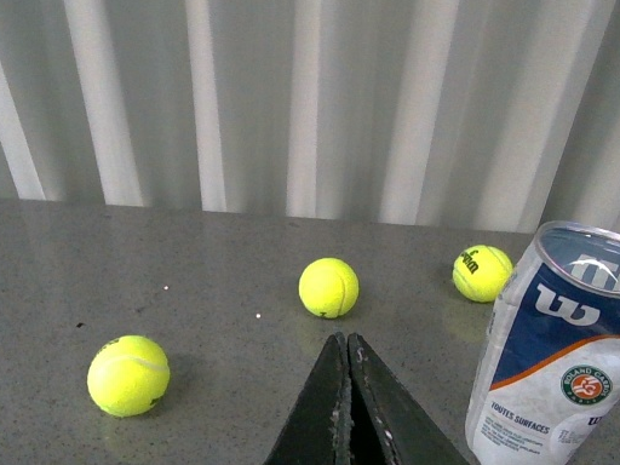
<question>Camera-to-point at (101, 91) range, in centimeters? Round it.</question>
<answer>Along the camera's viewing axis, the point at (101, 91) is 68 centimeters out.</answer>
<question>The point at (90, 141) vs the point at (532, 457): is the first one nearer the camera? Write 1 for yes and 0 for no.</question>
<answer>0</answer>
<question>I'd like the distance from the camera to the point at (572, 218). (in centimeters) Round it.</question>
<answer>The camera is separated from the point at (572, 218) by 76 centimeters.</answer>
